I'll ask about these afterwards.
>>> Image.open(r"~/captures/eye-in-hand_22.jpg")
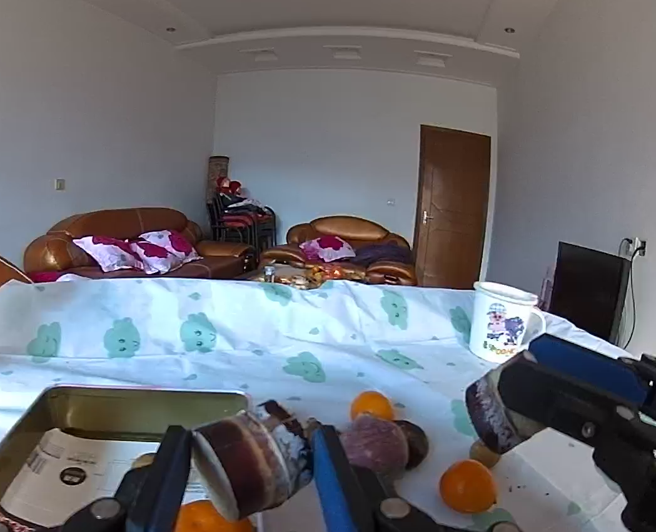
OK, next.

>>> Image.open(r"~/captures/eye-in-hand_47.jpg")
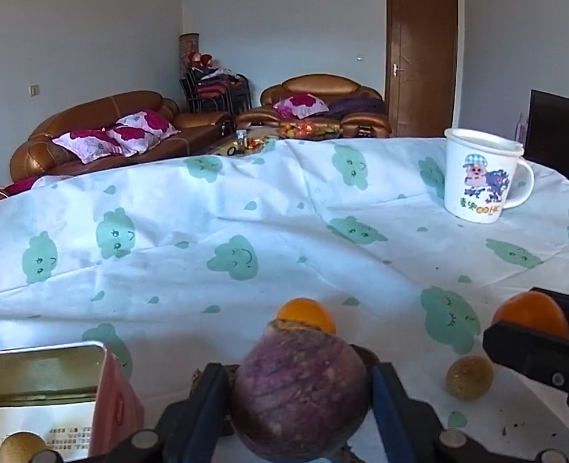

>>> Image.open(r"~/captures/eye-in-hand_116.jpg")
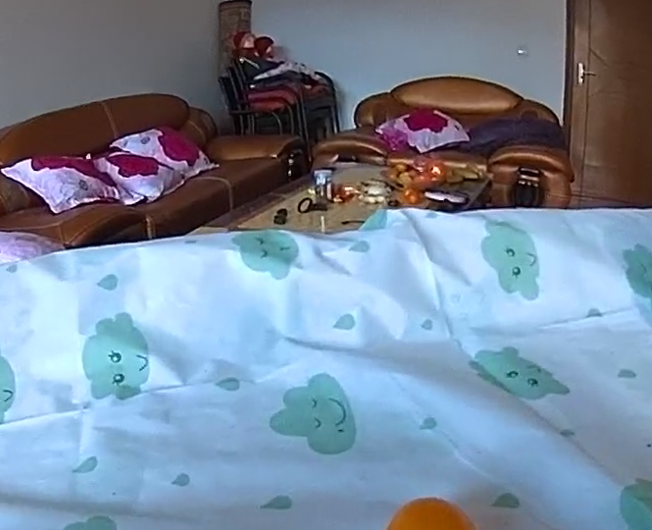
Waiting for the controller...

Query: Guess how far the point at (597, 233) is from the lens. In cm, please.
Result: 45.4 cm.
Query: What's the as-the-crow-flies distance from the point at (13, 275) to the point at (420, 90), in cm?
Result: 383.1 cm.
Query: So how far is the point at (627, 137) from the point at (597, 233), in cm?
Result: 406.9 cm.
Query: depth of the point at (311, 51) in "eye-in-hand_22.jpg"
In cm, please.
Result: 394.8 cm.
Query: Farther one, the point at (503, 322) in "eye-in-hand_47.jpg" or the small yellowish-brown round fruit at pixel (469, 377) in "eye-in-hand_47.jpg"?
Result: The small yellowish-brown round fruit at pixel (469, 377) in "eye-in-hand_47.jpg".
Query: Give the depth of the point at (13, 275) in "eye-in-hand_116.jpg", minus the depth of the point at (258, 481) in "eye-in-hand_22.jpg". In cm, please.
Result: 28.8 cm.
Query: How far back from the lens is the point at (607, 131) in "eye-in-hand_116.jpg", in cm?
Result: 394.1 cm.
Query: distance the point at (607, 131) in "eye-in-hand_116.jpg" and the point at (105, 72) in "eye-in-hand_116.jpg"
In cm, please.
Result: 335.9 cm.
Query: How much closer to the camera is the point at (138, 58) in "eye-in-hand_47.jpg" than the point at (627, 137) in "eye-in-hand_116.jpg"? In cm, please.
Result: 55.8 cm.
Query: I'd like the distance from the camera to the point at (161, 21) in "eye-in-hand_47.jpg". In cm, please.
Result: 358.7 cm.
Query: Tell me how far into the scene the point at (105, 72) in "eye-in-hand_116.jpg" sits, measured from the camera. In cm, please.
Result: 336.4 cm.
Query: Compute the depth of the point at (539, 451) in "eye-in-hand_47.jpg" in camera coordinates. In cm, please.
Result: 12.1 cm.
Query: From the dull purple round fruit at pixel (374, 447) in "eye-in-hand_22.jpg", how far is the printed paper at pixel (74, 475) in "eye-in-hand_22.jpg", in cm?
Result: 19.3 cm.
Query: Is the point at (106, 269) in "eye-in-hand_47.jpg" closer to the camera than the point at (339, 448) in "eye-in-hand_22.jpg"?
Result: No.
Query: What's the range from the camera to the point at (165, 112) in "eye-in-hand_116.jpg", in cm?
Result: 350.2 cm.
